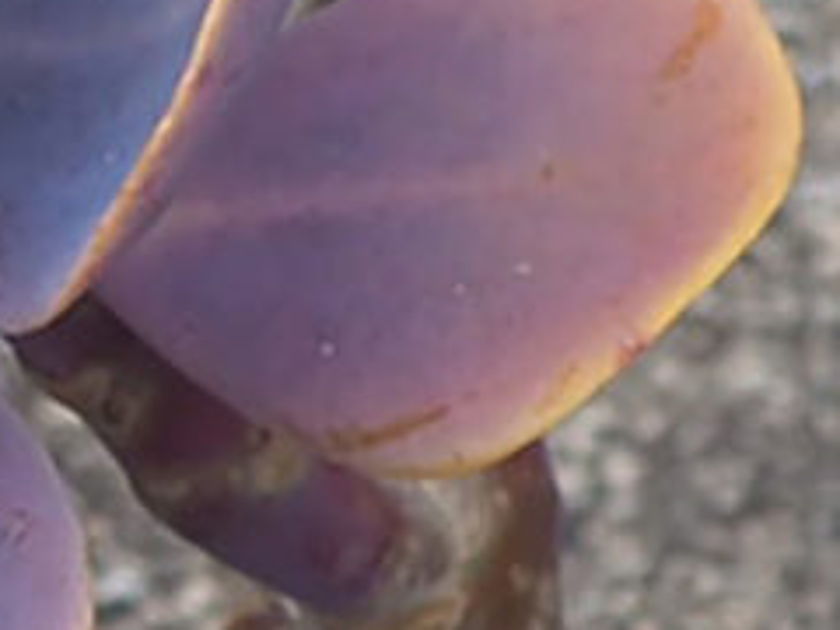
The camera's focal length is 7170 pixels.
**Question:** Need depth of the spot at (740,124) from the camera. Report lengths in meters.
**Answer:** 0.599 meters

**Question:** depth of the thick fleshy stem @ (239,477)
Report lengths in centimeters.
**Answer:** 66.2 centimeters

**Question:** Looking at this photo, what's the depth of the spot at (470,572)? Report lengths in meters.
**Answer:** 0.707 meters

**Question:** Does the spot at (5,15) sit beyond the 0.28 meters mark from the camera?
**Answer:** Yes

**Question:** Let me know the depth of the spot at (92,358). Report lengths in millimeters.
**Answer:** 649 millimeters

